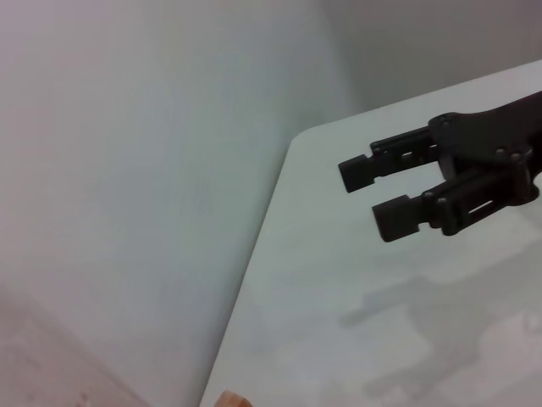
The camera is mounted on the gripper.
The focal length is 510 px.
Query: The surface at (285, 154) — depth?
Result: Close to 67.0 cm.
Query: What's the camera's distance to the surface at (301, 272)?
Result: Roughly 46.9 cm.
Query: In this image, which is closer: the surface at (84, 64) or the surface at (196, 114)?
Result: the surface at (84, 64)
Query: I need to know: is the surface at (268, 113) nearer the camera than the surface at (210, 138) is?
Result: Nope.
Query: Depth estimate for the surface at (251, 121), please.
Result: Close to 61.2 cm.
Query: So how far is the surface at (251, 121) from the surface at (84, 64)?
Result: It's about 23.9 cm.
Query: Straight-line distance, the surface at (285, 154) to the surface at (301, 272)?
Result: That's roughly 23.8 cm.
